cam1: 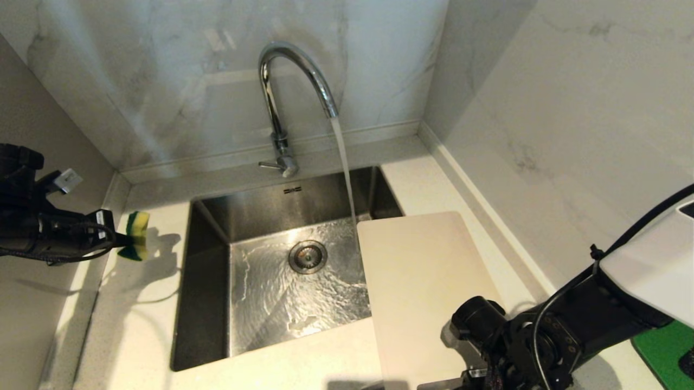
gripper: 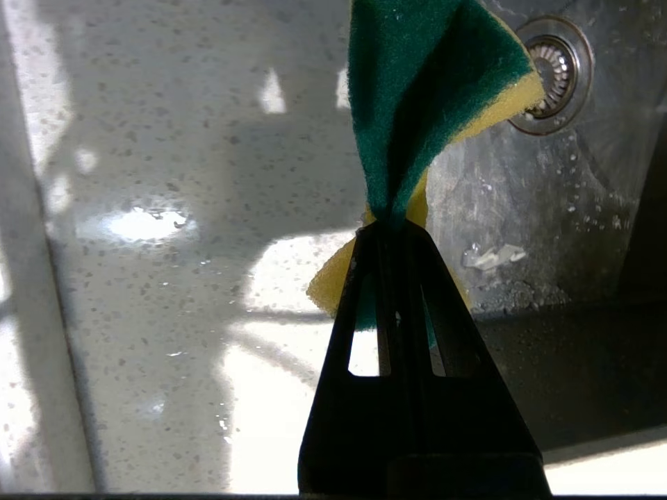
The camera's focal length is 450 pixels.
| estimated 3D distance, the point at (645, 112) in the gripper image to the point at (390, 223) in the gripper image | 544 millimeters |
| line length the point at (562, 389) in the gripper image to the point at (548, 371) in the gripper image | 28 millimeters |
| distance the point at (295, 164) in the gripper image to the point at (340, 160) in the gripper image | 22 millimeters |
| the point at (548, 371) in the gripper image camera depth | 423 millimeters |
